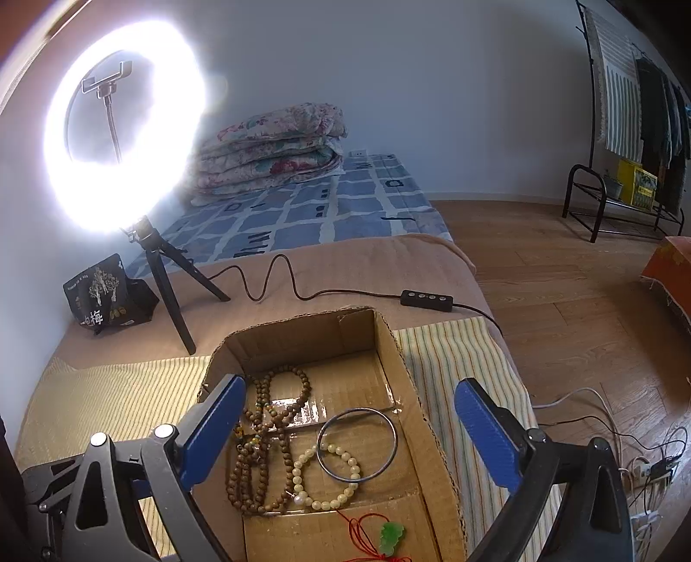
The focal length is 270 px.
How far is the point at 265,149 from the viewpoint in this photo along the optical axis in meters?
0.874

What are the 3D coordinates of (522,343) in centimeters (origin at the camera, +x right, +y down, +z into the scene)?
(49.4, 12.2, 62.6)

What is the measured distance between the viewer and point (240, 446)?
0.208 meters

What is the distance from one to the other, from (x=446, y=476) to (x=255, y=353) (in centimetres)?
21.5

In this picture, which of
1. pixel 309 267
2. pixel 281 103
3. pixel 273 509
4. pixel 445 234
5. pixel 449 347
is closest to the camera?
pixel 273 509

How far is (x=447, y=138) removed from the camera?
1234mm

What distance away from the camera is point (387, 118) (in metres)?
1.196

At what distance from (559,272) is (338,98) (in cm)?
136.4

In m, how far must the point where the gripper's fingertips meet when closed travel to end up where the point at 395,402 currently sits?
0.124

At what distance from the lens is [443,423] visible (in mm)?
213

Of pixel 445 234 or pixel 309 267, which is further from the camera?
pixel 445 234

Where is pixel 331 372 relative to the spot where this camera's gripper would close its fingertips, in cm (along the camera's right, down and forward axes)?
(-1.7, 3.8, 13.9)

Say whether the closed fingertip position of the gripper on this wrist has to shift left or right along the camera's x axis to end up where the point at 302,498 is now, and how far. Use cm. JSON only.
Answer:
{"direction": "left", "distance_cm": 3.8}

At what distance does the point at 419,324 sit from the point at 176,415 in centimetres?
31.6

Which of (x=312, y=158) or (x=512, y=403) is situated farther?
(x=312, y=158)

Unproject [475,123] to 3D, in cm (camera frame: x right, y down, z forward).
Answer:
(73.0, -100.6, 114.6)

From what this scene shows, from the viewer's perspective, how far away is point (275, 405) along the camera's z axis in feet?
0.802

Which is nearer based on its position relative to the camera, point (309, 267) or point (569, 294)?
point (309, 267)

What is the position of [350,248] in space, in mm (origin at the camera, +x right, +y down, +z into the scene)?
(5, -92, 473)

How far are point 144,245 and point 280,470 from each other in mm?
325

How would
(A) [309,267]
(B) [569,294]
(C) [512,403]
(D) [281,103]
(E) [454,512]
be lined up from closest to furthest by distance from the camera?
1. (E) [454,512]
2. (C) [512,403]
3. (A) [309,267]
4. (B) [569,294]
5. (D) [281,103]

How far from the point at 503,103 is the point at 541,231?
0.795 metres

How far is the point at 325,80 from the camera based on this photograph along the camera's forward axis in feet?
3.469

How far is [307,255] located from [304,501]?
394mm

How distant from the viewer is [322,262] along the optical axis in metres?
0.451

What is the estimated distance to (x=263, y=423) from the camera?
226 millimetres

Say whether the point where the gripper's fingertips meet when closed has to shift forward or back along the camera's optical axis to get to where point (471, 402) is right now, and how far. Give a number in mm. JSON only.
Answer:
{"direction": "back", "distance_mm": 37}
